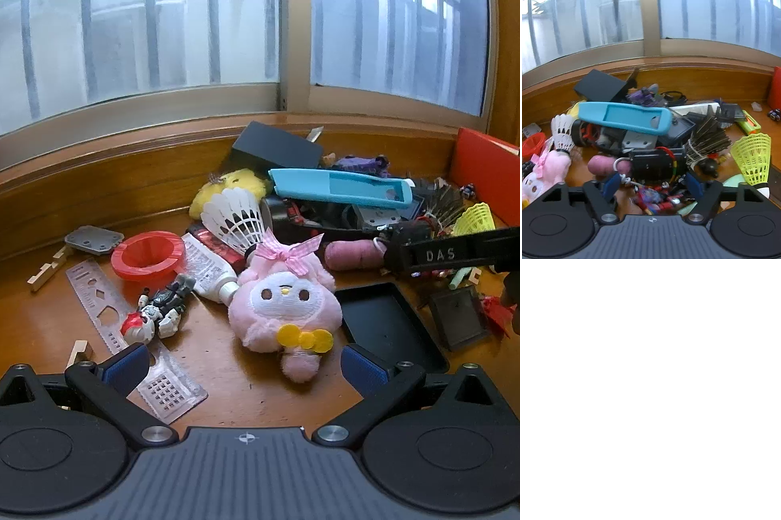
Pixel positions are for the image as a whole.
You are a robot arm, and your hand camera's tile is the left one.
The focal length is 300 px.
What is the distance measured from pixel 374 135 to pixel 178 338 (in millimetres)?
408

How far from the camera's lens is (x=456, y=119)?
0.615m

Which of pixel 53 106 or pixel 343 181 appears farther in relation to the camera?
pixel 53 106

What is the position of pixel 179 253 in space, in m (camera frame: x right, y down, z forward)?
(-0.069, -0.006, 0.253)

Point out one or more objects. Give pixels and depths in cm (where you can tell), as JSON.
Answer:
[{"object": "pink plush", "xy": [286, 308], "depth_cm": 18.5}, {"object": "clear stencil ruler", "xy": [109, 325]}, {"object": "black tray", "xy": [387, 324], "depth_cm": 21.8}, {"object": "toothpaste tube", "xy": [210, 268], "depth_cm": 25.3}]

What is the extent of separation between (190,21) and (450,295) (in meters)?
0.588

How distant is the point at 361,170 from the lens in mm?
297

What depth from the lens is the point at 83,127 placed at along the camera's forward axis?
1.184ft

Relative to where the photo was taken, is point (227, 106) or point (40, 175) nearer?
point (40, 175)

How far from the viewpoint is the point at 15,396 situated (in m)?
0.061

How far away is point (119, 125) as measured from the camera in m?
0.383

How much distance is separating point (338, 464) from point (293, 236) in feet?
0.811

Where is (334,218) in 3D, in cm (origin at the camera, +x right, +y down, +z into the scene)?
(7.7, -4.3, 30.1)

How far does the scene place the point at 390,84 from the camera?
0.654m

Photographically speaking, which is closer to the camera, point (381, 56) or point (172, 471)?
point (172, 471)

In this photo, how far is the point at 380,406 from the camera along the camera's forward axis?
0.228 ft

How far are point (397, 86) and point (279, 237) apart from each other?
27.45 inches

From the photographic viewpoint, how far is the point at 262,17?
447 millimetres
